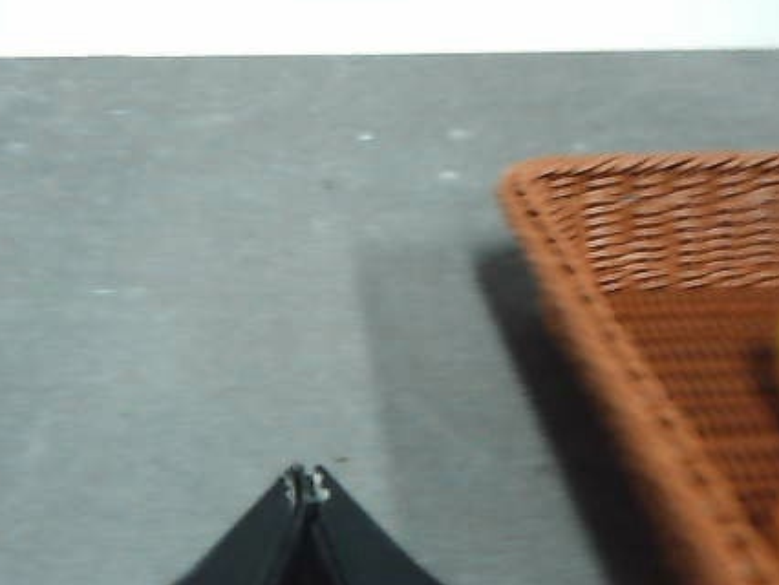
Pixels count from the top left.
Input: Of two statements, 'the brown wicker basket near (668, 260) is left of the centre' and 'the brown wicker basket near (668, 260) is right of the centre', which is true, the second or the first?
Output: the second
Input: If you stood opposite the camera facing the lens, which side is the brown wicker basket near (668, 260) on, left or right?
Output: left
